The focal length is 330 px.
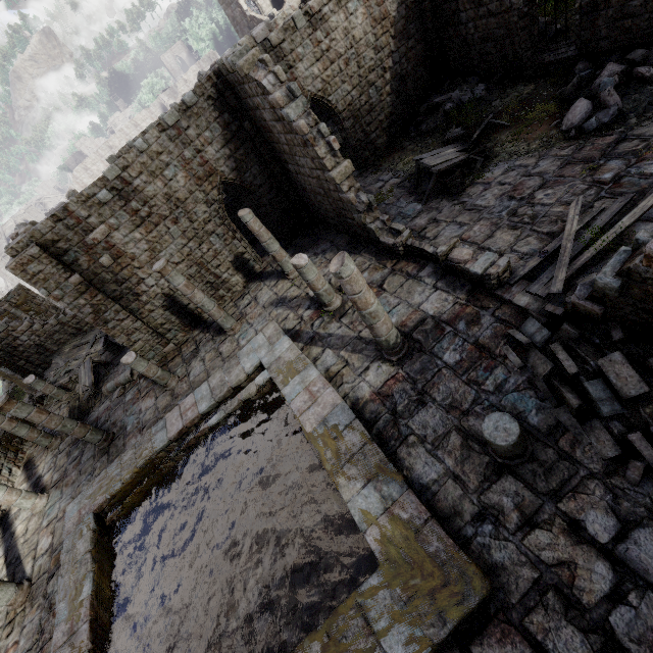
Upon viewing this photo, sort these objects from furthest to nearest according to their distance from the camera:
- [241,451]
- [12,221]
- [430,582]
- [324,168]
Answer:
[12,221] > [324,168] > [241,451] > [430,582]

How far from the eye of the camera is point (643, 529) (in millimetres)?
4695

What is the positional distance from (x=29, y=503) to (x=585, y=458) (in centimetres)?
1813

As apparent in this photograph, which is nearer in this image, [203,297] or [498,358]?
[498,358]

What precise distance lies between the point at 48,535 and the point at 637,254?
59.8ft

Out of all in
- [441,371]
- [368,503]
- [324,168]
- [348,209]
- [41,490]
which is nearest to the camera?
[368,503]

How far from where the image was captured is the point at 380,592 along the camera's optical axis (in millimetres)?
5523

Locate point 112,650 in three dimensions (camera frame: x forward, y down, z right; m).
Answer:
(8.11, 8.05, -5.31)

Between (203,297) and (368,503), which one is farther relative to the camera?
(203,297)

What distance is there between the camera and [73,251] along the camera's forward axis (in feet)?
40.7

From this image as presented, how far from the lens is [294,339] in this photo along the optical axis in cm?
1141

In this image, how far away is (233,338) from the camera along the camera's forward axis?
13.6 meters

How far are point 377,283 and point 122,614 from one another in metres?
11.8

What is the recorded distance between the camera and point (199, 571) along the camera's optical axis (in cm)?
818

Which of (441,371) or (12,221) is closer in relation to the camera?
(441,371)

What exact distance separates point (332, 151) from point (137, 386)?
1327 centimetres

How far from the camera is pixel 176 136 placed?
12414 millimetres

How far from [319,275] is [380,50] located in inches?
457

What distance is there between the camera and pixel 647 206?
295 inches

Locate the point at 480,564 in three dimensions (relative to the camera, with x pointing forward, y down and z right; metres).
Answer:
(5.39, 3.93, 2.53)

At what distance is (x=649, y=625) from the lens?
418 centimetres

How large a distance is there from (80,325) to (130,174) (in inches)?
582

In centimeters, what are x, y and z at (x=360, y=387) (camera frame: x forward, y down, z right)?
(865, 161, 91)
